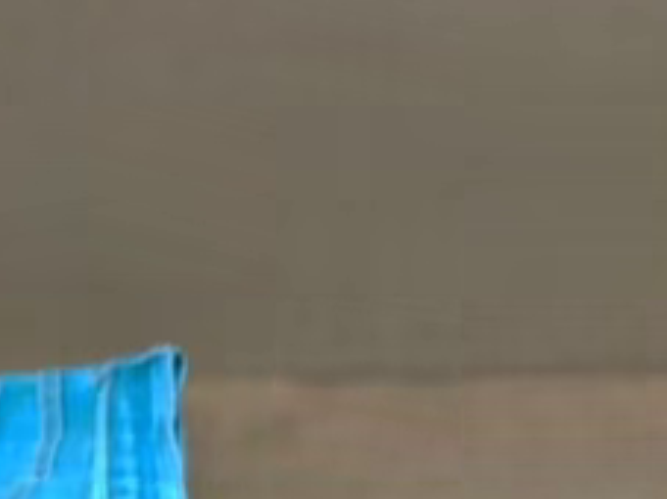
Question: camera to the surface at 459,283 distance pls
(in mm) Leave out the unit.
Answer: 667

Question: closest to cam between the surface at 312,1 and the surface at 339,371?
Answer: surface at 312,1

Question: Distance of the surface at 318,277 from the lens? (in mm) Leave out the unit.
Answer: 670

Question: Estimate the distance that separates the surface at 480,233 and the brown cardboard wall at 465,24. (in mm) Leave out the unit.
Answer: 143

